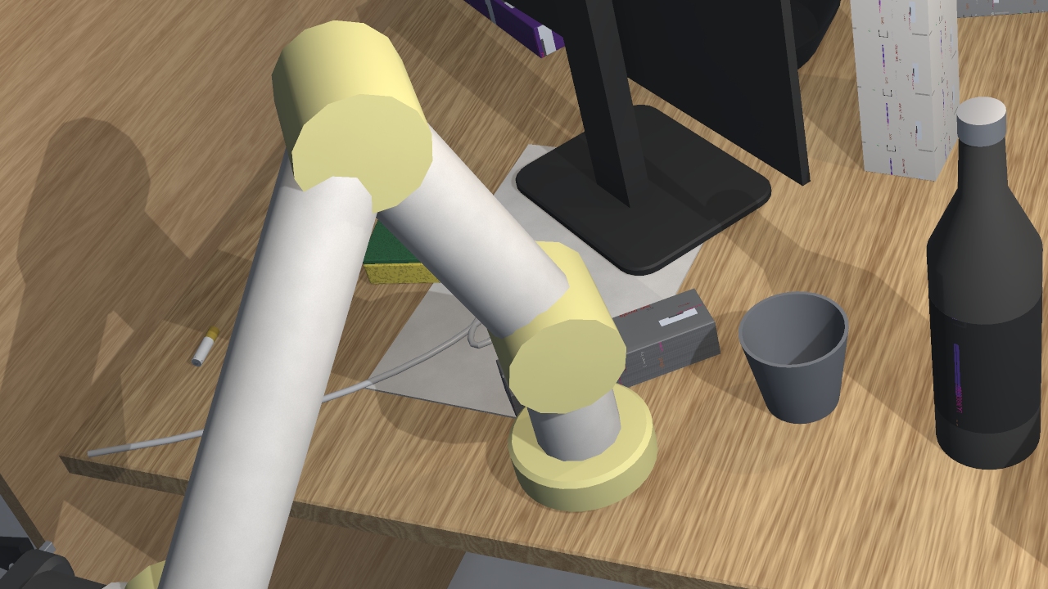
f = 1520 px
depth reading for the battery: 1.4m
